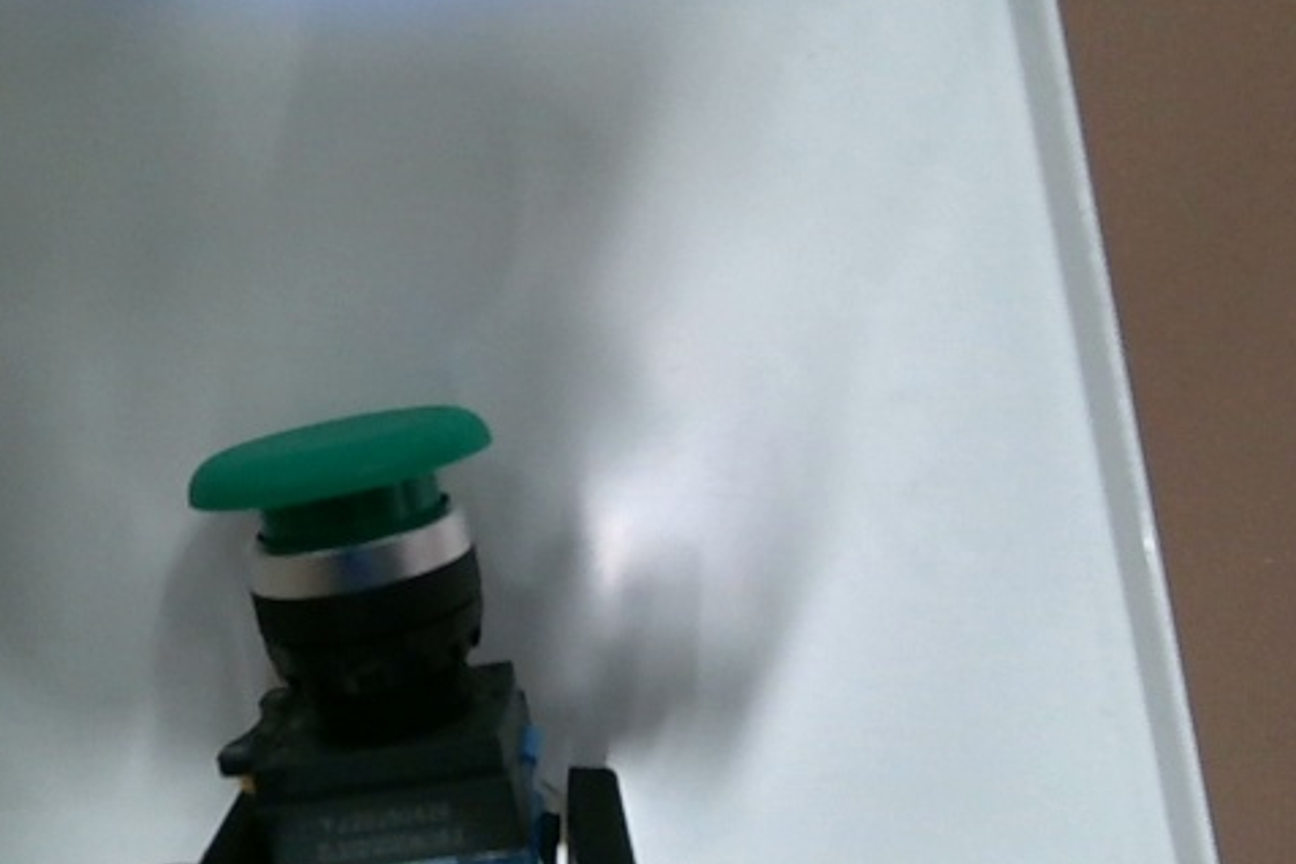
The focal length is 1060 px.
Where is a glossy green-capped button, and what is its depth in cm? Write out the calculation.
Pixel: (343, 482)
Edges: (215, 510), (475, 452)
Apparent size = sqrt((475 - 215)**2 + (510 - 452)**2) = 266 px
Physical size ~ 3.2 cm
Distance = focal length * physical size / apparent size = 1060 * 3.2 / 266 = 12.8 cm
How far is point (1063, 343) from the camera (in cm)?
17.7
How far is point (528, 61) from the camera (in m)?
0.165
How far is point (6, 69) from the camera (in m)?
0.163
